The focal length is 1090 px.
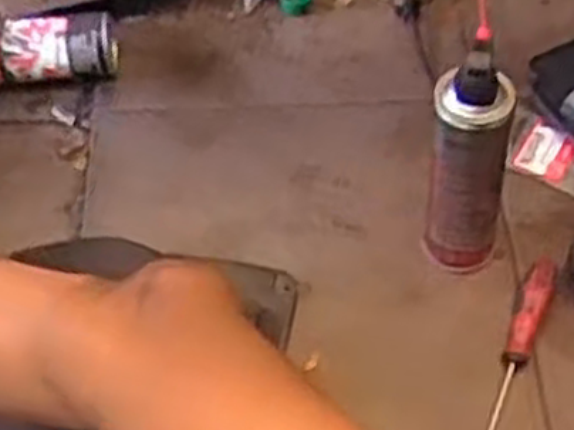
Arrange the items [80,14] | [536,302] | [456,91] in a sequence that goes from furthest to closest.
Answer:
[80,14]
[536,302]
[456,91]

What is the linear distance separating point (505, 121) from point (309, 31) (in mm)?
377

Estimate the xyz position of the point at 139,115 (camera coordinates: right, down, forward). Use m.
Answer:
(-0.145, -0.098, 1.073)

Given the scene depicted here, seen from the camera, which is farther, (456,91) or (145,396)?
(456,91)

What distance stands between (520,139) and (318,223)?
22.6 cm

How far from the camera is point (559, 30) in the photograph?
4.031 ft

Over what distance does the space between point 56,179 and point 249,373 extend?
21.02 inches

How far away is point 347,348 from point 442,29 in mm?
417

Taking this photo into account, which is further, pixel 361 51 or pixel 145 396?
pixel 361 51

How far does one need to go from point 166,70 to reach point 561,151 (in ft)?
1.365

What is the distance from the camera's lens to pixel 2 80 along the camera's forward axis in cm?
112.5

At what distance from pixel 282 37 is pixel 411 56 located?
14.3 cm

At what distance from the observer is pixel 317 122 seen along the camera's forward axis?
1.103m

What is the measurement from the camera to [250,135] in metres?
1.077

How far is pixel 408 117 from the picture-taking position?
3.644 feet

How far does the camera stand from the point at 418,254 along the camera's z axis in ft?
3.285

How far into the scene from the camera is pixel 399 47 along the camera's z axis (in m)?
1.178

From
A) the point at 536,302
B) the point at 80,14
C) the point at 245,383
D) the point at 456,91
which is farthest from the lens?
the point at 80,14

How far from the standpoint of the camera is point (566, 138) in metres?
1.056

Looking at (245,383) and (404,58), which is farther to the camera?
(404,58)

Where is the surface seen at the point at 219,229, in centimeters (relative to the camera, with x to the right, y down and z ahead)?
(-6.1, 1.3, 99.4)

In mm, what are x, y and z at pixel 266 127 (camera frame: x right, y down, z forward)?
(-21, -88, 1089)

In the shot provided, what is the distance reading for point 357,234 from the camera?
40.35 inches
